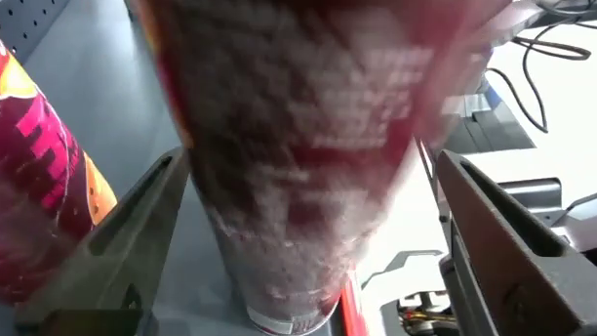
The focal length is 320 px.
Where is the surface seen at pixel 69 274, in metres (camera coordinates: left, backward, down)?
(0.050, -0.067, 0.023)

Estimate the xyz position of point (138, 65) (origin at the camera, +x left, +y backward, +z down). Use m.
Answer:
(0.176, -0.343, -0.111)

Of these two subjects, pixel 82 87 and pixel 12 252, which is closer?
pixel 12 252

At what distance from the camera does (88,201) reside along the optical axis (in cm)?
13.3

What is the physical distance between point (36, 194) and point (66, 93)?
26.1 centimetres

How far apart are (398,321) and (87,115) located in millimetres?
924

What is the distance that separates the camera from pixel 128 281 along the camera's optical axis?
0.245 feet

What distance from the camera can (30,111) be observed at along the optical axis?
101mm

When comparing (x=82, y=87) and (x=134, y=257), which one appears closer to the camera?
(x=134, y=257)

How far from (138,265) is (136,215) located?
0.045ft

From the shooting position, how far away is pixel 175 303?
0.637ft

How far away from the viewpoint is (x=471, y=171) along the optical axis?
0.114m

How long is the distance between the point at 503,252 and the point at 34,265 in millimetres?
163

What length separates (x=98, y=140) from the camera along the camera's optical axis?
27.2 cm

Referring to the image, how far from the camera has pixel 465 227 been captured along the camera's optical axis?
0.358 ft

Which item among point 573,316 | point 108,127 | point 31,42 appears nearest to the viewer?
point 573,316

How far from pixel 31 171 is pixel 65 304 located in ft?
0.214

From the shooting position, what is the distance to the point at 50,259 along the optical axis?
4.85 inches

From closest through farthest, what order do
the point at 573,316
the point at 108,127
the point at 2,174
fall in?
1. the point at 573,316
2. the point at 2,174
3. the point at 108,127

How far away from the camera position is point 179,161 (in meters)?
0.110

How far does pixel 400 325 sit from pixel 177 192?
3.164 ft

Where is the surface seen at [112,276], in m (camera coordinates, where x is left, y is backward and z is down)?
(0.041, -0.068, 0.024)

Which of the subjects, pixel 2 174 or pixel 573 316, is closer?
pixel 573 316
